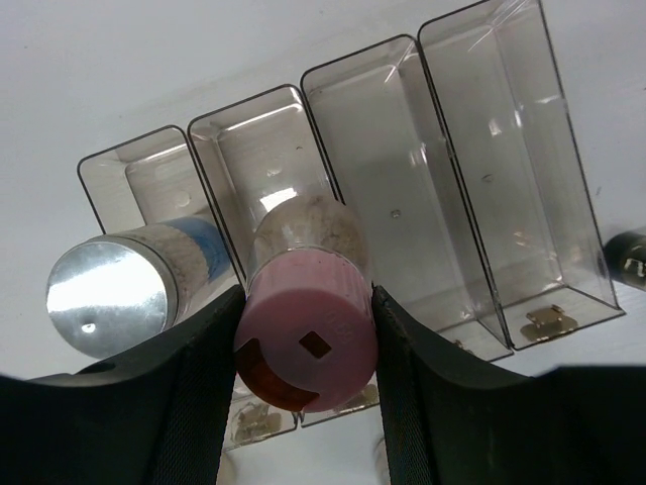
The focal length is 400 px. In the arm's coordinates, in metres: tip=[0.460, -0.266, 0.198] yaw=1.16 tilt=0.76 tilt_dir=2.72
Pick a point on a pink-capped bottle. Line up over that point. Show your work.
Pink-capped bottle: pixel (306, 338)
Spot straight below the gripper: (306, 290)
Error right in the image ≈ 0.000 m
Error up in the image ≈ -0.009 m
Image right, in the arm's axes = (cos(yaw), sin(yaw)) = (cos(1.16), sin(1.16)) = (0.399, 0.917)
Image up, in the arm's axes = (-sin(yaw), cos(yaw)) = (-0.917, 0.399)
Move = error right × image right + error up × image up = 0.000 × (0.399, 0.917) + (-0.009) × (-0.917, 0.399) = (0.008, -0.004) m
Target = tip + move = (0.460, -0.266) + (0.008, -0.004) = (0.468, -0.270) m
Length of the move = √(0.008² + (-0.004)²) = 0.009 m
Already lined up (within 0.02 m)? 0.009 < 0.02, so yes
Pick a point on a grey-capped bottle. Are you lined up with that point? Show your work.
Grey-capped bottle: pixel (108, 295)
Spot straight below the gripper: (306, 290)
Error right in the image ≈ -0.091 m
Error up in the image ≈ -0.010 m
Image right, in the arm's axes = (cos(yaw), sin(yaw)) = (cos(1.16), sin(1.16)) = (0.399, 0.917)
Image up, in the arm's axes = (-sin(yaw), cos(yaw)) = (-0.917, 0.399)
Move = error right × image right + error up × image up = -0.091 × (0.399, 0.917) + (-0.010) × (-0.917, 0.399) = (-0.027, -0.087) m
Target = tip + move = (0.460, -0.266) + (-0.027, -0.087) = (0.433, -0.353) m
Length of the move = √((-0.027)² + (-0.087)²) = 0.091 m
Lined up (within 0.02 m)? 0.091 ≥ 0.02, so no
